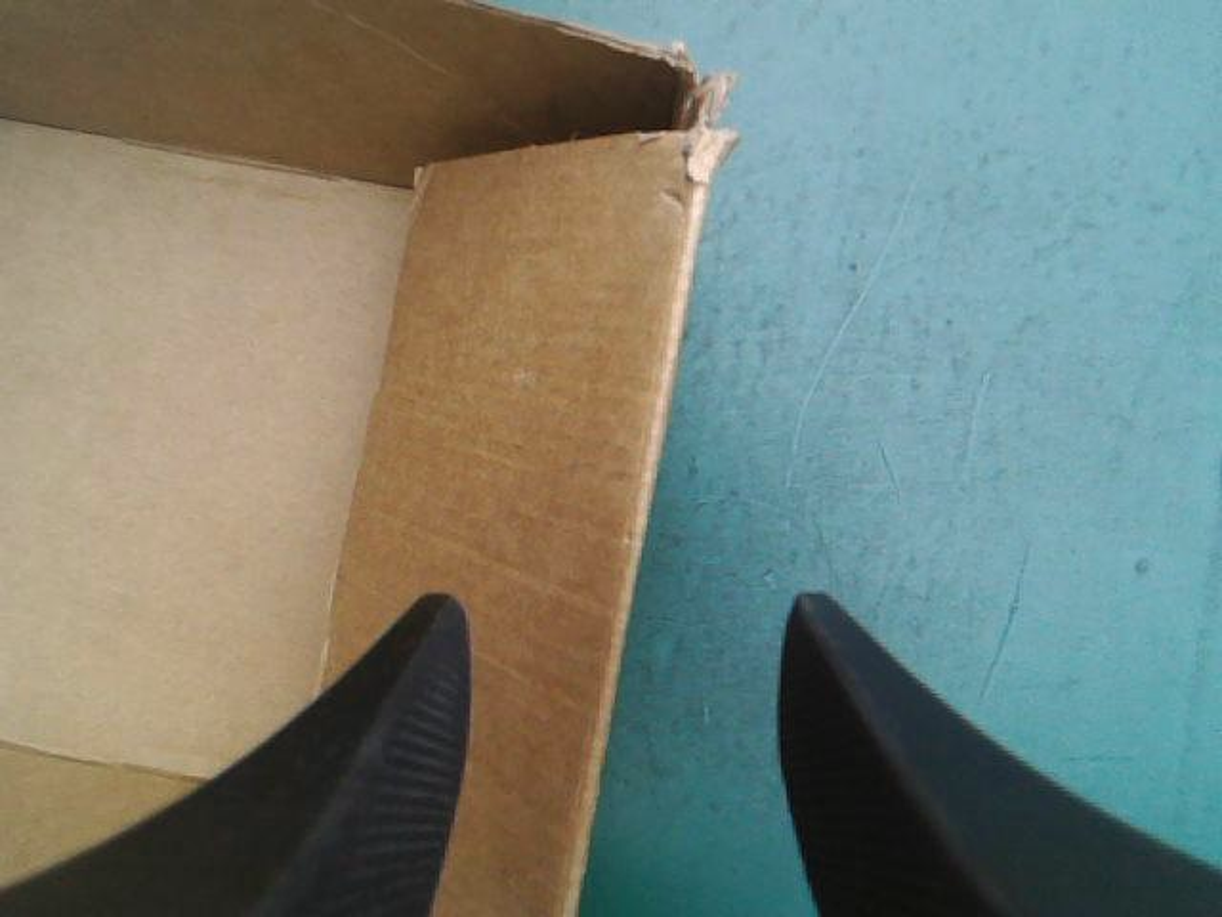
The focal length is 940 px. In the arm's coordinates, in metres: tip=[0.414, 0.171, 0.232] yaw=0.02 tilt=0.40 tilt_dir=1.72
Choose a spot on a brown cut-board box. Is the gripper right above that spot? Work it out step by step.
Brown cut-board box: pixel (346, 258)
Going straight down, the gripper lands at: (629, 606)
Gap right in the picture ≈ -0.086 m
Gap up in the picture ≈ 0.082 m
Picture right, in the arm's axes = (cos(yaw), sin(yaw)) = (cos(0.02), sin(0.02)) = (1.000, 0.020)
Picture up, in the arm's axes = (-sin(yaw), cos(yaw)) = (-0.020, 1.000)
Move = gap right × picture right + gap up × picture up = -0.086 × (1.000, 0.020) + 0.082 × (-0.020, 1.000) = (-0.088, 0.080) m
Goal = tip + move = (0.414, 0.171) + (-0.088, 0.080) = (0.326, 0.251) m
Distance to move = √((-0.088)² + 0.080²) = 0.119 m
Lined up (within 0.02 m)? 0.119 ≥ 0.02, so no
